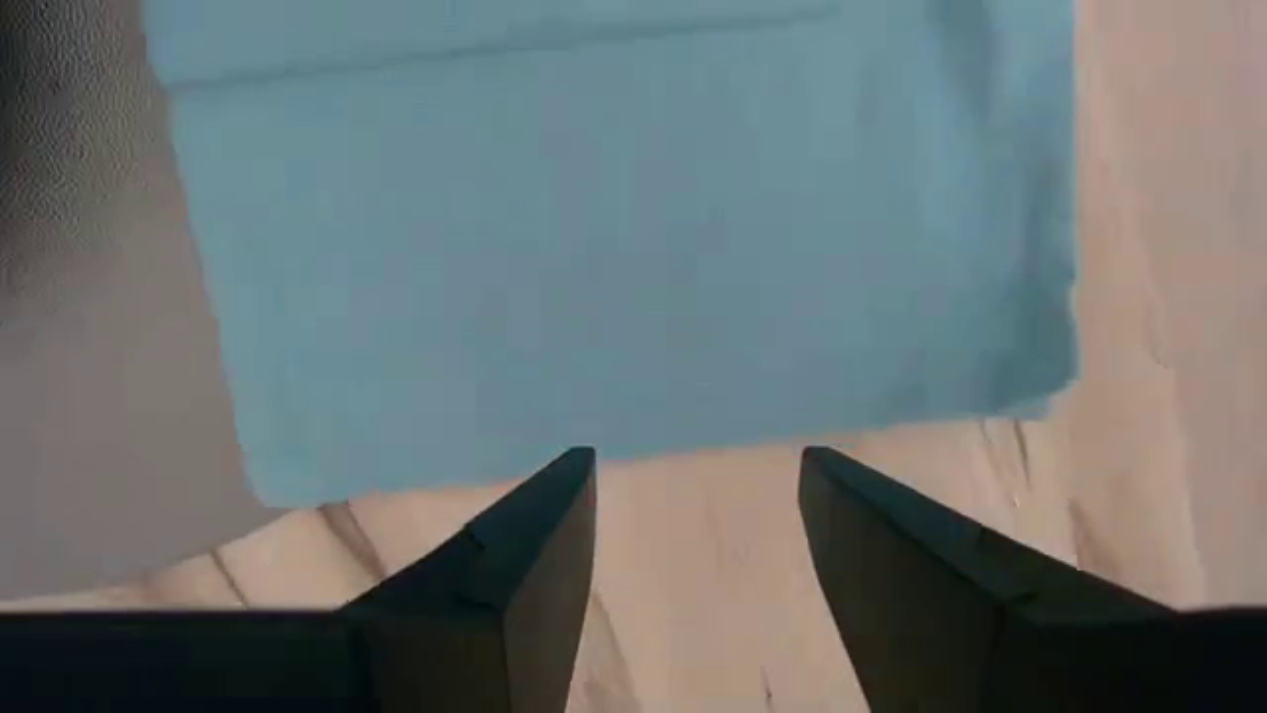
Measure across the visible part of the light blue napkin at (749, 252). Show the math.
Real size ≈ 23.8 cm
Endpoints: (202, 252), (1072, 252)
Size in pixels = 1072 - 202 = 870 px
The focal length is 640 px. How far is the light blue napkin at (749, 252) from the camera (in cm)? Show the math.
Depth = focal length · real size / size in pixels = 640 · 23.8 / 870 = 17.5 cm
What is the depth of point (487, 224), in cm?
17.1
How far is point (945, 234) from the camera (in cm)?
17.4
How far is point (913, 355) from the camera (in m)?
0.18
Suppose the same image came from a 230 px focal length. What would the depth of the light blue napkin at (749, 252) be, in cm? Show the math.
Depth = focal length · real size / size in pixels = 230 · 23.8 / 870 = 6.3 cm
